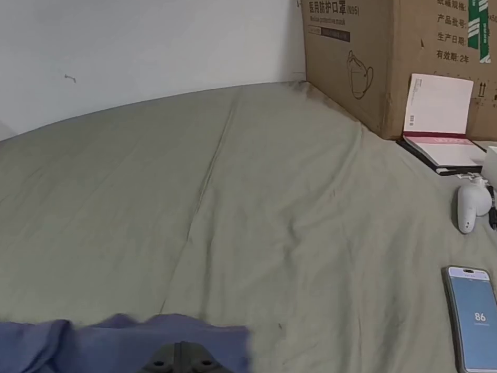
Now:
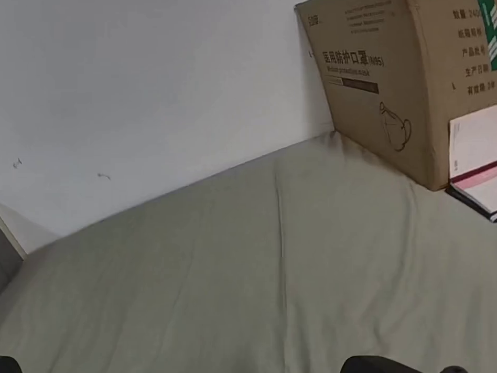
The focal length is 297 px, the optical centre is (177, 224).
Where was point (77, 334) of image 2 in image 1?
[5, 206]
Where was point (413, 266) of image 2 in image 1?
[343, 183]
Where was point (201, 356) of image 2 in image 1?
[110, 224]
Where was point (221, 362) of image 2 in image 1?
[127, 230]
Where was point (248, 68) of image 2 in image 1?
[232, 1]
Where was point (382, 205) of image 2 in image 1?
[328, 136]
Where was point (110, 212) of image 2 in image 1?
[69, 115]
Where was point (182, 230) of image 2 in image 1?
[130, 130]
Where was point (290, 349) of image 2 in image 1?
[198, 226]
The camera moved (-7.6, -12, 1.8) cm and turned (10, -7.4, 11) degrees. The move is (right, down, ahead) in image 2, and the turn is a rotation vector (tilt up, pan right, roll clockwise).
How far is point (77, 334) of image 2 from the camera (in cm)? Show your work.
In image 1: (5, 206)
Lens distortion: too large to triangulate
Estimated depth ≈ 64.4 cm
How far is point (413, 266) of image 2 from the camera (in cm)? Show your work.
In image 1: (343, 183)
Lens distortion: too large to triangulate
Estimated depth ≈ 39.6 cm
